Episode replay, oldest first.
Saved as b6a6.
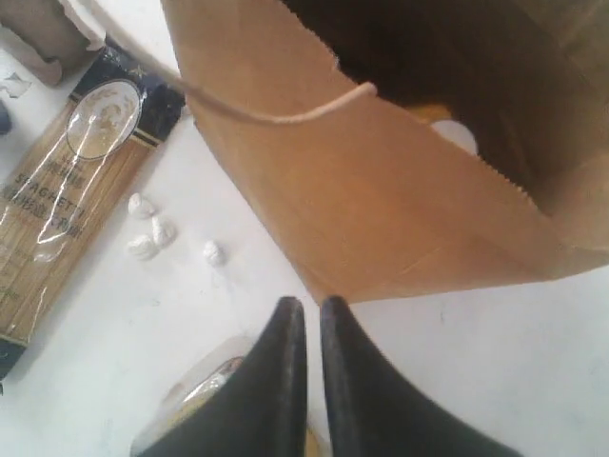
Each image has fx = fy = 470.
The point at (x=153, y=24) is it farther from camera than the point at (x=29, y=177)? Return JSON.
{"answer": true}
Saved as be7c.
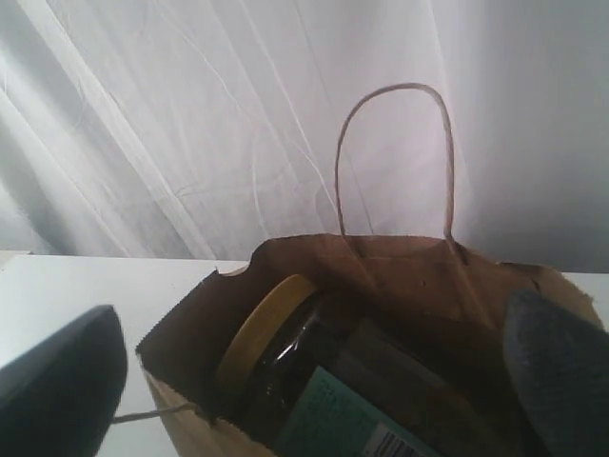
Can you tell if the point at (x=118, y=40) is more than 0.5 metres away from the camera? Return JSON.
{"answer": true}
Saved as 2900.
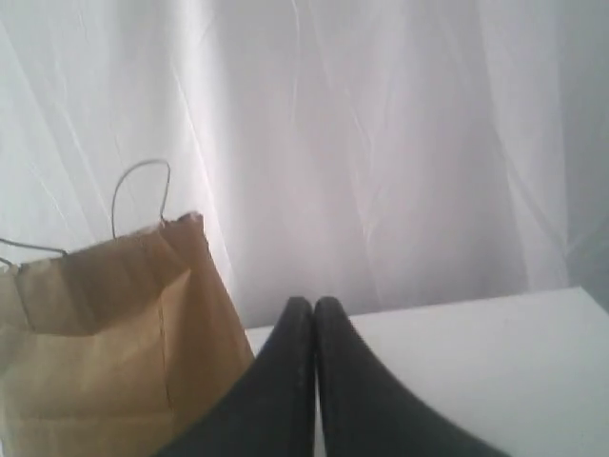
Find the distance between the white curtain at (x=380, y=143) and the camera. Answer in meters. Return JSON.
{"answer_m": 0.761}
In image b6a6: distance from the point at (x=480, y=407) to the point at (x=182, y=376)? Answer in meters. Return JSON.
{"answer_m": 0.259}
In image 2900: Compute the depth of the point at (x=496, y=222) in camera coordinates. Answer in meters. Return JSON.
{"answer_m": 0.771}
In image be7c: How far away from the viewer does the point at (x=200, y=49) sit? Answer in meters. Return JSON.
{"answer_m": 0.648}
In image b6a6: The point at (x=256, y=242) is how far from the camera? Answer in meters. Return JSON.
{"answer_m": 0.413}
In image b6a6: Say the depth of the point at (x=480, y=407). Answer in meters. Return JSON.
{"answer_m": 0.416}
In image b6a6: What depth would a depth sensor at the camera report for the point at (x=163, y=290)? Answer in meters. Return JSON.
{"answer_m": 0.395}
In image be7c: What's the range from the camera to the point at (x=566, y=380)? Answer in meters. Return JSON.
{"answer_m": 0.094}
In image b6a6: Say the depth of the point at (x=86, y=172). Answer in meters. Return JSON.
{"answer_m": 0.377}
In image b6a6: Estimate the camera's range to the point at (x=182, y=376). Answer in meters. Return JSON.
{"answer_m": 0.385}
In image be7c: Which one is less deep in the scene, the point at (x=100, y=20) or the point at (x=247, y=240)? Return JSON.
{"answer": "point at (x=100, y=20)"}
